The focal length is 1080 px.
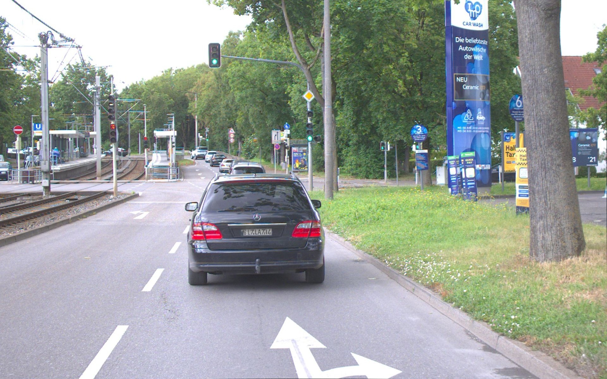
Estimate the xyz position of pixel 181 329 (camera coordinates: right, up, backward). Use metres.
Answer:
(-1.18, -1.40, -10.61)

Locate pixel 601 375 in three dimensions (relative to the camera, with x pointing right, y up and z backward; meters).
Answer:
(2.02, -1.27, -7.29)

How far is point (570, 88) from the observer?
1281 centimetres

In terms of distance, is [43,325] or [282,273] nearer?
[43,325]

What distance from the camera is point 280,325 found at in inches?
426

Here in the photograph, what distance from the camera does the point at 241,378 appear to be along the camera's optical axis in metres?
8.19

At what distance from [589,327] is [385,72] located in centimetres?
3976

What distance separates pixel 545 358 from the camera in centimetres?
821

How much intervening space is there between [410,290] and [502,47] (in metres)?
31.7

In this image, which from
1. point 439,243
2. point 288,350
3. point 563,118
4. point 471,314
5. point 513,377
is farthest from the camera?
point 439,243

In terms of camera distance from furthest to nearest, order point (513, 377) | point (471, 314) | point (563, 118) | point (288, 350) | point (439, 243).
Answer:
point (439, 243) → point (563, 118) → point (471, 314) → point (288, 350) → point (513, 377)

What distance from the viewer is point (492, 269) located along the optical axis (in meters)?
13.2

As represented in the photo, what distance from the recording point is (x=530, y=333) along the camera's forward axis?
9.02 metres

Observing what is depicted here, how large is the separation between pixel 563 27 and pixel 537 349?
5.44 metres

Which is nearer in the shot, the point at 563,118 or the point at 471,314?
the point at 471,314

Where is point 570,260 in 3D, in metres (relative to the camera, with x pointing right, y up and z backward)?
(3.14, -0.87, -12.66)

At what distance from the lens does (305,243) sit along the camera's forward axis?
1297 cm

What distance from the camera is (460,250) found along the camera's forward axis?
52.9ft

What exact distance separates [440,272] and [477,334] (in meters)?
3.66

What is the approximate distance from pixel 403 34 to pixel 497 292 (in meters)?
34.4

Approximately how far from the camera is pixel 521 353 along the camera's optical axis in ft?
28.2

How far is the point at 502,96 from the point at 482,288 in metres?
32.5

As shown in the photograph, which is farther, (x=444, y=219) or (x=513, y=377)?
(x=444, y=219)
